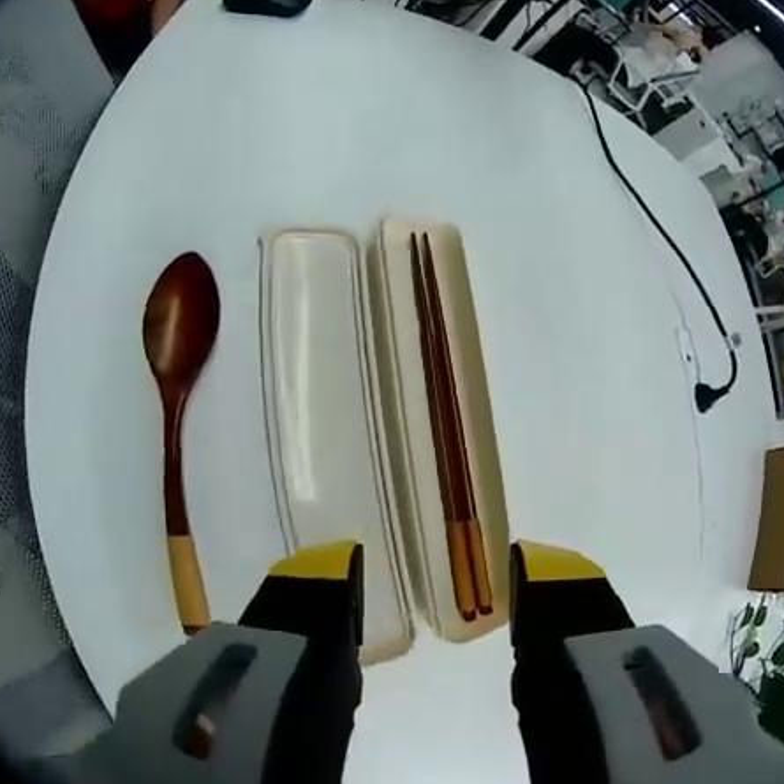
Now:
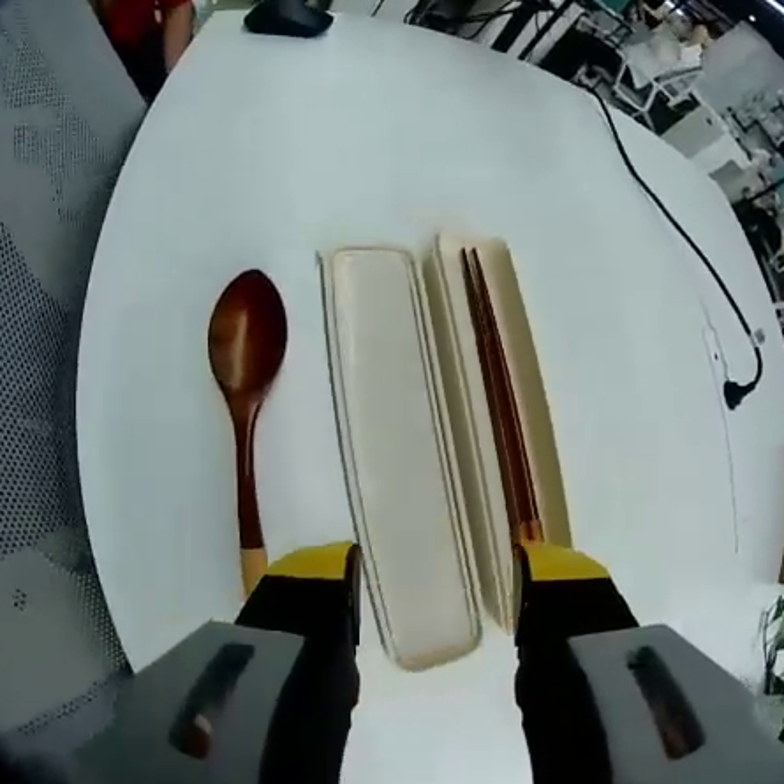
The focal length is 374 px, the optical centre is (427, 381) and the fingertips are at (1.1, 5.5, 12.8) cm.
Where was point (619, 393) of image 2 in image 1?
[577, 392]
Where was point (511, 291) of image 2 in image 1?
[460, 280]
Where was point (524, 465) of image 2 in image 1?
[463, 464]
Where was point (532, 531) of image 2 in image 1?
[470, 531]
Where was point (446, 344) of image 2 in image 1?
[383, 334]
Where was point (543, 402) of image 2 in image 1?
[486, 400]
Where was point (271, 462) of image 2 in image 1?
[198, 448]
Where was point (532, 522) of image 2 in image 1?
[470, 522]
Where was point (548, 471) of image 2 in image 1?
[488, 470]
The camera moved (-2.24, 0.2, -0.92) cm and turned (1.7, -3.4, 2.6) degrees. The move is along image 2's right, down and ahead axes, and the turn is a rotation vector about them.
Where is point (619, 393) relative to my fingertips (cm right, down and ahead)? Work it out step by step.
Match in image 1: (577, 392)
Lens distortion: too large to triangulate
Depth by eye ≈ 26.9 cm
Right of the camera ≈ 15.2 cm
Down from the camera ≈ 1.0 cm
From the fingertips = (right, down, depth) − fingertips = (15.2, 1.0, 26.9) − (1.1, 5.5, 12.8) = (14.1, -4.5, 14.1) cm
Between the fingers? no
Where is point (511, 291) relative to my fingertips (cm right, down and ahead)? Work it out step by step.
Match in image 1: (460, 280)
Lens distortion: too large to triangulate
Depth by eye ≈ 21.8 cm
Right of the camera ≈ 5.1 cm
Down from the camera ≈ -5.5 cm
From the fingertips = (right, down, depth) − fingertips = (5.1, -5.5, 21.8) − (1.1, 5.5, 12.8) = (4.0, -11.0, 9.0) cm
Between the fingers? no
